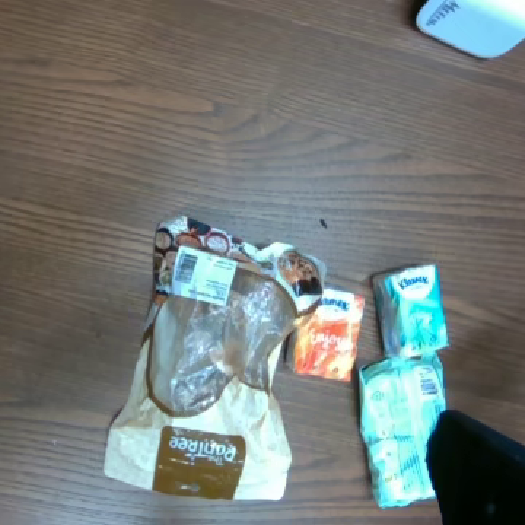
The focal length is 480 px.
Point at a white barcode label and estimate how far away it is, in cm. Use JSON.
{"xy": [203, 274], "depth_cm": 37.8}
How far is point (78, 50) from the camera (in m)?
0.400
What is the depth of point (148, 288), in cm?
40.3
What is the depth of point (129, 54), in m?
0.404
